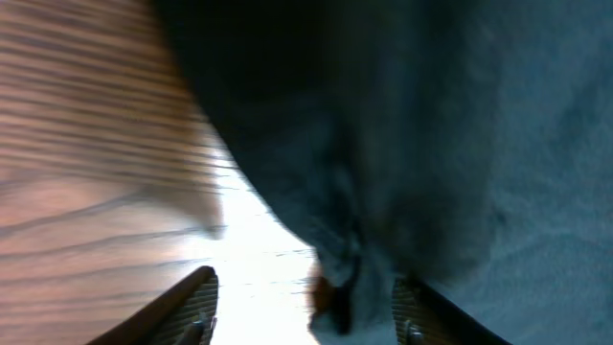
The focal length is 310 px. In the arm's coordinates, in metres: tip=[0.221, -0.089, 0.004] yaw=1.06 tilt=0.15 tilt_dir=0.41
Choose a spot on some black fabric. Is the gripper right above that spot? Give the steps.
Black fabric: pixel (409, 114)
Going straight down, the gripper lands at: (299, 242)
Offset right in the image ~ 0.032 m
Offset up in the image ~ 0.047 m
Image right, in the arm's axes = (cos(yaw), sin(yaw)) = (cos(1.06), sin(1.06)) = (0.489, 0.872)
Image up, in the arm's axes = (-sin(yaw), cos(yaw)) = (-0.872, 0.489)
Move = offset right * image right + offset up * image up = 0.032 * (0.489, 0.872) + 0.047 * (-0.872, 0.489) = (-0.025, 0.051) m
Target = tip + move = (0.221, -0.089) + (-0.025, 0.051) = (0.196, -0.038) m
Length of the move = sqrt((-0.025)**2 + 0.051**2) = 0.057 m
Lined up (within 0.02 m)? 0.057 >= 0.02, so no
